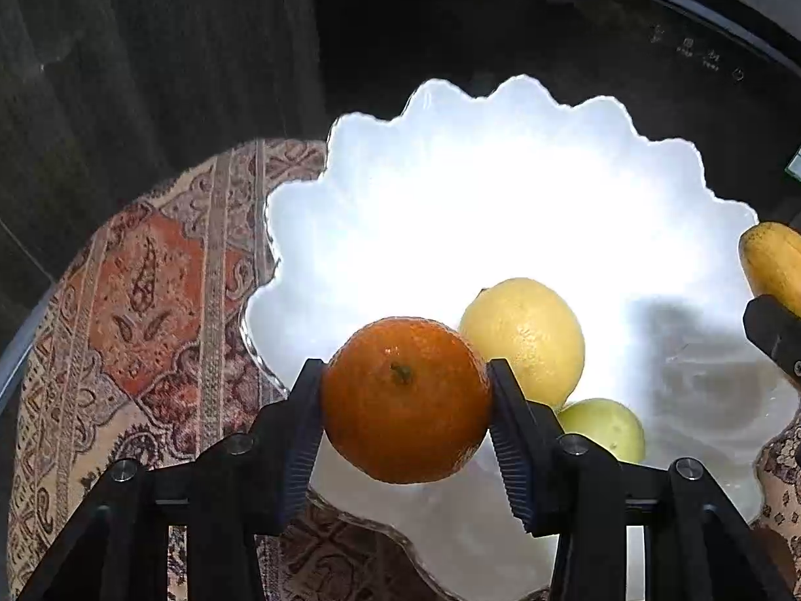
Between the patterned cloth and the yellow fruit at pixel x=521, y=322, the lens is nearest to the yellow fruit.
A string stretched from the yellow fruit at pixel x=521, y=322 to the orange at pixel x=404, y=393 would measure 8.3cm.
For the white scalloped bowl versus the orange, the deeper object is the white scalloped bowl.
Side to side, the width of the orange is about 4.3cm.
